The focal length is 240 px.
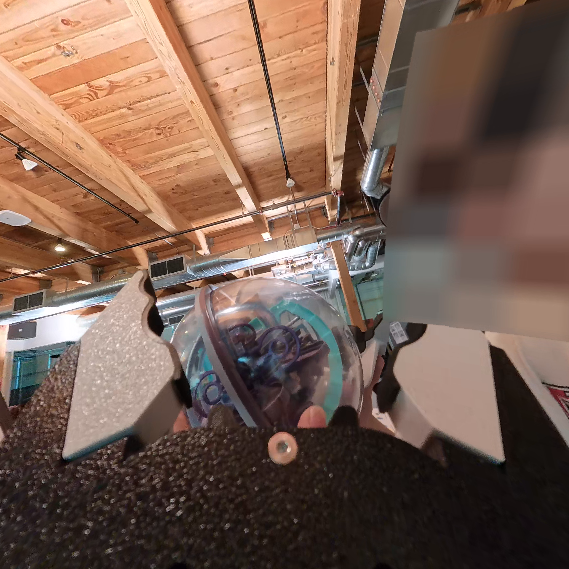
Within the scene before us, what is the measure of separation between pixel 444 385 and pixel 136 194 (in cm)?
351.6

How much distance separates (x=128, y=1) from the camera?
4.400 ft

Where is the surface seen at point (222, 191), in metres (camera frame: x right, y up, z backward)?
(-0.922, 1.384, -3.546)

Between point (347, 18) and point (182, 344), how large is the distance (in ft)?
7.819

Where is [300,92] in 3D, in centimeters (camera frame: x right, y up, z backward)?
(15.5, 192.0, -238.1)

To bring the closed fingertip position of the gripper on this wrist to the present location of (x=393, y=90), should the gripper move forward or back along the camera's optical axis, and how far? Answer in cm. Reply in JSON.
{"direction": "forward", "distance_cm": 153.3}

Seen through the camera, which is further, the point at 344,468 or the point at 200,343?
the point at 200,343

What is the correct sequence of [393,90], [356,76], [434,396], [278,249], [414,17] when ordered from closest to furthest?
[434,396] < [414,17] < [393,90] < [356,76] < [278,249]

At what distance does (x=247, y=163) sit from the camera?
10.267 feet

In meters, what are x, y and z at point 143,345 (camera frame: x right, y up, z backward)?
(-0.046, -0.020, -0.078)

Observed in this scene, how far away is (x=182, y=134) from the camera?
8.387ft

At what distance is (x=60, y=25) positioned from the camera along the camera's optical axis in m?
1.634

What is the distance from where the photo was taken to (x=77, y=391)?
0.212 ft

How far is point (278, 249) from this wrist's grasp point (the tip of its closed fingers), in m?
3.882

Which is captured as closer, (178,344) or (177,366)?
(177,366)

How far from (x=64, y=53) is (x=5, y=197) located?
1.820 metres

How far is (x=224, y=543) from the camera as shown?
0.038m

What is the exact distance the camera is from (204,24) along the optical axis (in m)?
1.771

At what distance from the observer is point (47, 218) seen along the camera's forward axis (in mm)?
3003

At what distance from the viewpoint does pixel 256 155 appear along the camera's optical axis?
303.0cm

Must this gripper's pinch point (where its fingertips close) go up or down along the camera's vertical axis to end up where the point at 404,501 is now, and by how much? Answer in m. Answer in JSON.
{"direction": "down", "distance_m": 0.054}

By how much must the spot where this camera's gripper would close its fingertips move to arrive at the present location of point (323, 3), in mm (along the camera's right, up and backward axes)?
(294, 2094, -1636)

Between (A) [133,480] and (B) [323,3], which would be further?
(B) [323,3]

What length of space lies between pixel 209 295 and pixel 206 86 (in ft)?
9.138

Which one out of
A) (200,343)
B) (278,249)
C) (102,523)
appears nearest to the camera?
(102,523)

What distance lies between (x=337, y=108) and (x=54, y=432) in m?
2.808

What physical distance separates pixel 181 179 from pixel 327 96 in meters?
2.017
